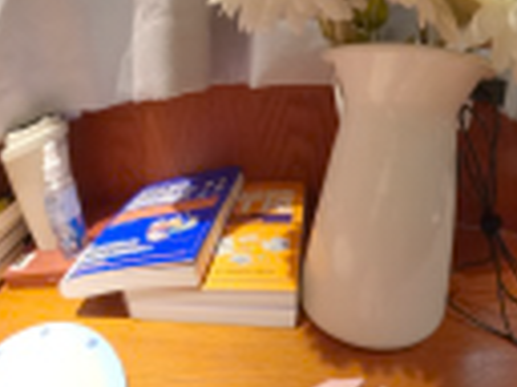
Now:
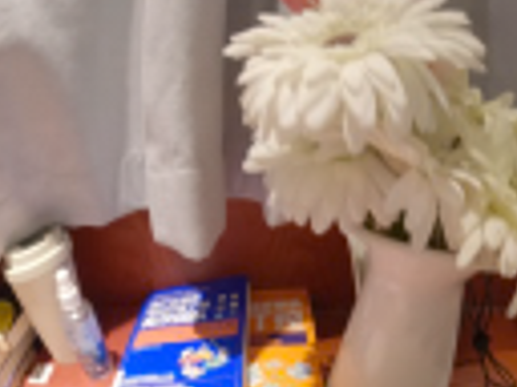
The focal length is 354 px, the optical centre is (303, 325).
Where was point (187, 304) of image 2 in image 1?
[174, 189]
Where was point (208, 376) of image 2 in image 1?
[170, 238]
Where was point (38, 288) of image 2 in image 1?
[28, 164]
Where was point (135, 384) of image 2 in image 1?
[99, 251]
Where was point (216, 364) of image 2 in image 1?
[182, 228]
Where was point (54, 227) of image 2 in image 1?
[53, 114]
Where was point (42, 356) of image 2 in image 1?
[28, 247]
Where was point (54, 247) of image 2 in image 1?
[49, 127]
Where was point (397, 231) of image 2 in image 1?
[363, 43]
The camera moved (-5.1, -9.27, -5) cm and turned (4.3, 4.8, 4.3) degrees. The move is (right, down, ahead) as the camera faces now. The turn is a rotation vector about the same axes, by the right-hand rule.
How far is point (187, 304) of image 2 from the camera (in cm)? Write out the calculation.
In image 1: (174, 189)
Lens distortion: too large to triangulate
Depth by eye ~ 42.1 cm
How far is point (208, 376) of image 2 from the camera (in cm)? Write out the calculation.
In image 1: (170, 238)
Lens distortion: too large to triangulate
Depth by eye ~ 32.6 cm
